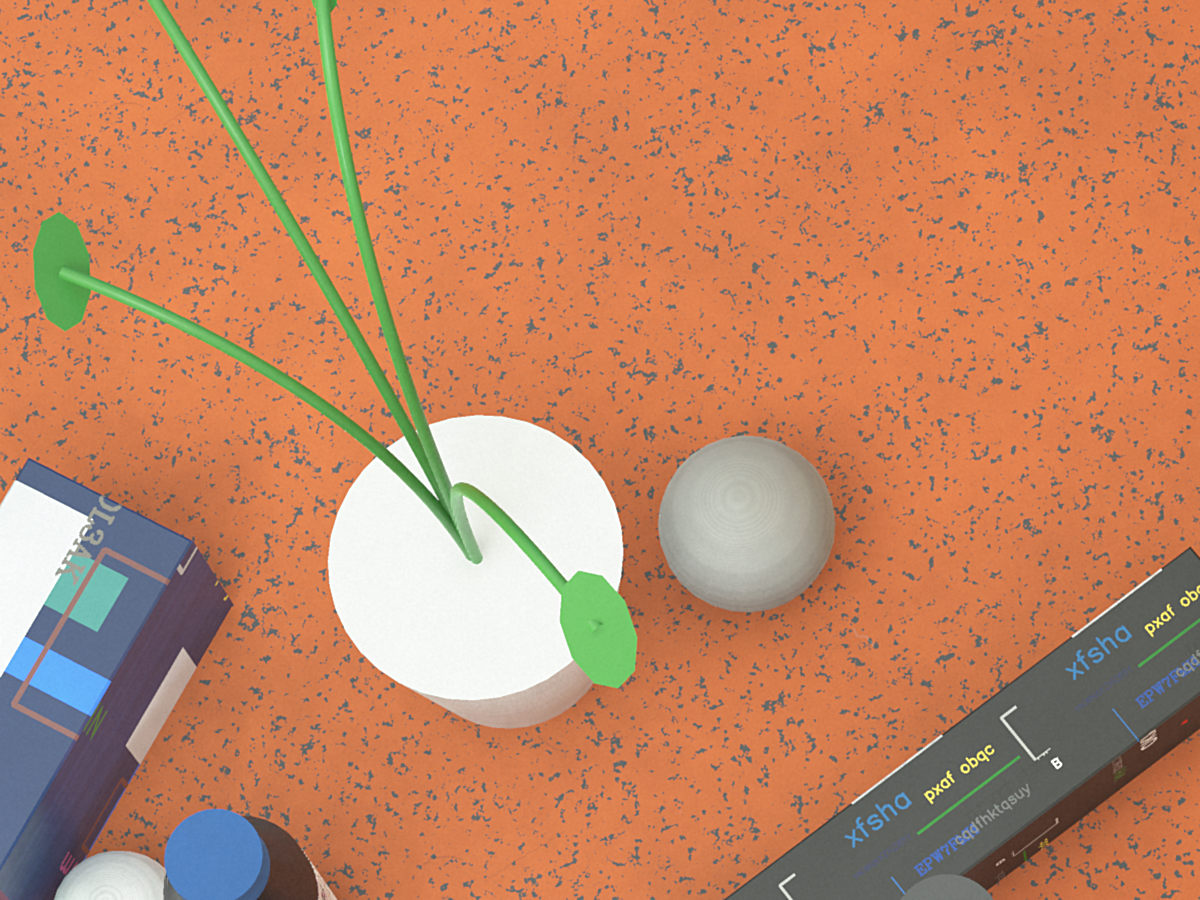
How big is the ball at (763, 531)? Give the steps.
Real span: about 5.6 cm
Edge pixels: (668, 484), (825, 563)
Apparent span = sqrt((825 - 668)^2 + (563 - 484)^2) = 176 px
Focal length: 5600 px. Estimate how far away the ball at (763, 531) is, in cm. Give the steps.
Distance from the camera = focal length * real span / apparent span = 5600 * 5.6 / 176 = 178.2 cm
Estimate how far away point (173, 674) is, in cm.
181.8
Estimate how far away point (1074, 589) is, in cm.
180.9
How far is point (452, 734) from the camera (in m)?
1.82
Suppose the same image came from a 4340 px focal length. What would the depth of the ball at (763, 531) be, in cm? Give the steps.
Distance from the camera = focal length * real span / apparent span = 4340 * 5.6 / 176 = 138.1 cm
